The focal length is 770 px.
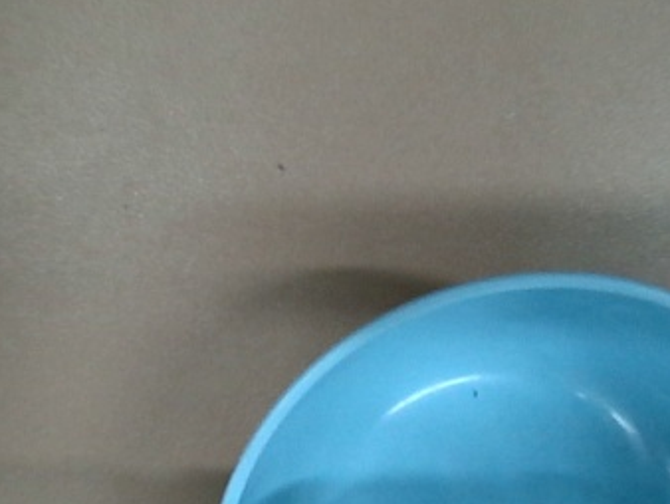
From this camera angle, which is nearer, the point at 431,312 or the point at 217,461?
the point at 431,312

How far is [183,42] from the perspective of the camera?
192mm

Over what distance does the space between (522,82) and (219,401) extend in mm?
111

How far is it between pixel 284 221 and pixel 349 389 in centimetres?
4.6

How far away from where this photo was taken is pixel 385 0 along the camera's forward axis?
0.634 feet

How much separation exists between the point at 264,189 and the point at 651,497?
12.3cm

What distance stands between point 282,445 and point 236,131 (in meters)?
0.078

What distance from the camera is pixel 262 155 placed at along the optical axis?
7.63 inches

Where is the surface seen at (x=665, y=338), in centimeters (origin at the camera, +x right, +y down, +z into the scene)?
(7.2, 1.9, 16.9)

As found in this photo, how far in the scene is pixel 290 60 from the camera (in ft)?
0.633

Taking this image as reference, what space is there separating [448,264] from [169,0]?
0.311 feet

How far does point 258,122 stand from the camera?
7.61 inches

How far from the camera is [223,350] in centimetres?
19.6

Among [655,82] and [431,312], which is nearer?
[431,312]

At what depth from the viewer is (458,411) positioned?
0.189m

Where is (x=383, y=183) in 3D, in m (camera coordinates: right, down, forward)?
(0.012, -0.017, 0.195)

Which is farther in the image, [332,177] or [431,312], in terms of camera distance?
[332,177]

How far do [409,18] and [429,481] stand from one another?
0.115 meters

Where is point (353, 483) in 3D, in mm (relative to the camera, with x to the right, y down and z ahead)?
(5, 57, 187)

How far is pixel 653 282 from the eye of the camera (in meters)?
0.199

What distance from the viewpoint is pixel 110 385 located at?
0.195 meters
